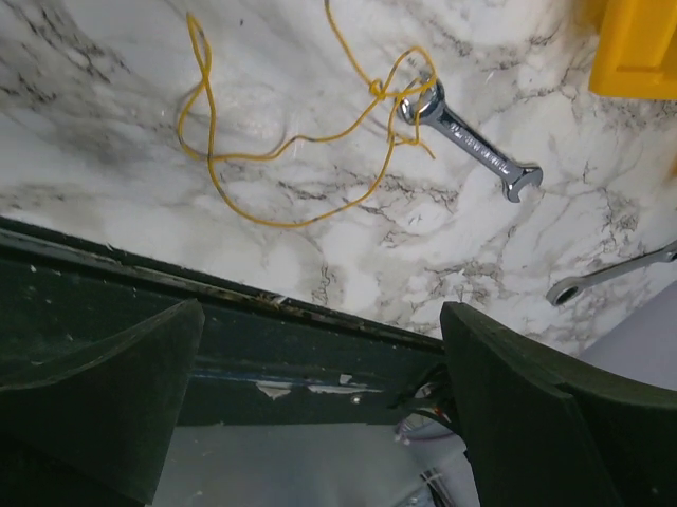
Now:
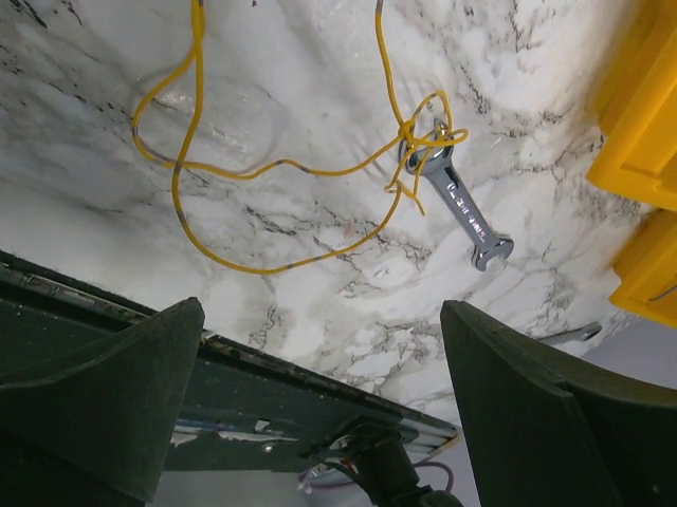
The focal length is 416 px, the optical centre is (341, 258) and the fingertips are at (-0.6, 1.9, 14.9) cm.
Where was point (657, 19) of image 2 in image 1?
out of view
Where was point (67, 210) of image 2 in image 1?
[150, 210]
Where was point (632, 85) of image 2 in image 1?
out of view
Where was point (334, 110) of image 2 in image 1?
[328, 87]
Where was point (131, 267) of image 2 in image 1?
[204, 246]
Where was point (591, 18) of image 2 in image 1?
out of view
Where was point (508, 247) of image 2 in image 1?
[537, 175]
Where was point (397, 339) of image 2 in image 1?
[451, 283]
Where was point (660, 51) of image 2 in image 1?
out of view
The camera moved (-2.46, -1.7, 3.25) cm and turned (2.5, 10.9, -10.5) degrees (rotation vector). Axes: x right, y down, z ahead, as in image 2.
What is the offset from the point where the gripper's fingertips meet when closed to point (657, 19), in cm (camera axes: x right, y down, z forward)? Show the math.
Same point in image 1: out of view, so can't triangulate
Estimated depth ≈ 18.1 cm
Right of the camera ≈ 13.9 cm
Down from the camera ≈ -10.5 cm
Offset = (right, down, depth) - fingertips = (13.9, -10.5, 18.1) - (-0.6, 1.9, 14.9) = (14.5, -12.4, 3.2) cm
Is that point where the fingertips would close? no
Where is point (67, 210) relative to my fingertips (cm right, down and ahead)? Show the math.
Same point in image 1: (150, 210)
Lens distortion: small
Corrected for the turn = (150, 210) rotated by (-2.5, -10.9, 10.5) degrees = (58, 179)
Shift in y = 179 - 210 = -31 px
Pixels from centre = 179 - 258 = -79 px
Depth = (focal length × move down - pixels from centre × move ahead) / shift = (416 × (-1.7) - (-79) × 3.25) / (-31) = (-707.2 - (-256.75)) / (-31) = -450.45 / (-31) = 14.5 cm
Right of the camera ≈ -9.7 cm
Down from the camera ≈ -1.7 cm
Offset = (right, down, depth) - fingertips = (-9.7, -1.7, 14.5) - (-0.6, 1.9, 14.9) = (-9.1, -3.6, -0.4) cm
Is that point where the fingertips would close? no
